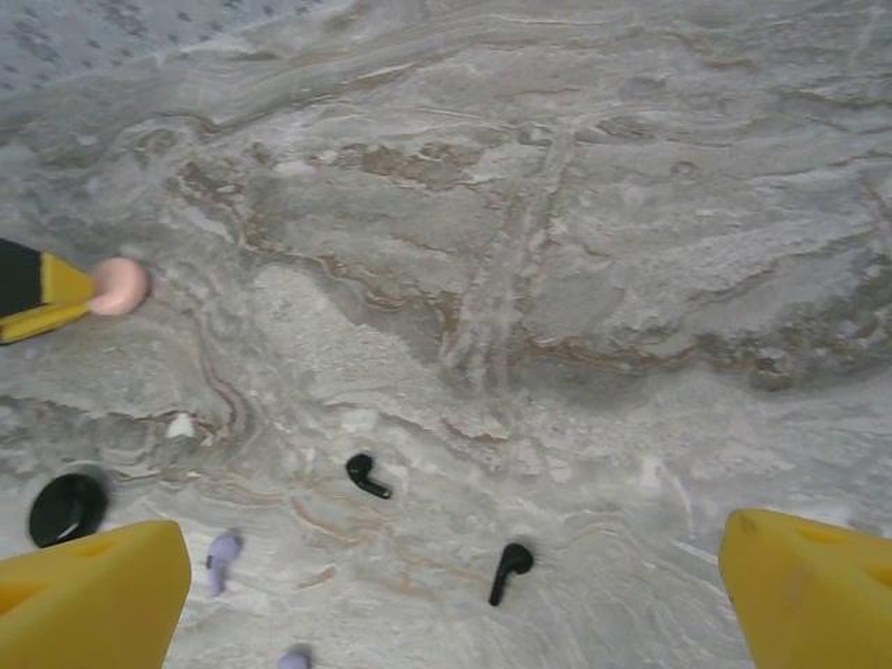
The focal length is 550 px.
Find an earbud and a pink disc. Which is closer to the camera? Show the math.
Earbud: pixel (360, 466), depth ≈ 31.9 cm
Pink disc: pixel (119, 279), depth ≈ 42.0 cm
Compare the depths: 31.9 < 42.0
Closer: earbud
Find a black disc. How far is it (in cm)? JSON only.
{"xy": [70, 508], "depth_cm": 34.9}
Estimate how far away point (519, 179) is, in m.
0.379
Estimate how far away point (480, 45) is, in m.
0.444
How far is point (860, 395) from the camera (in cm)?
26.9
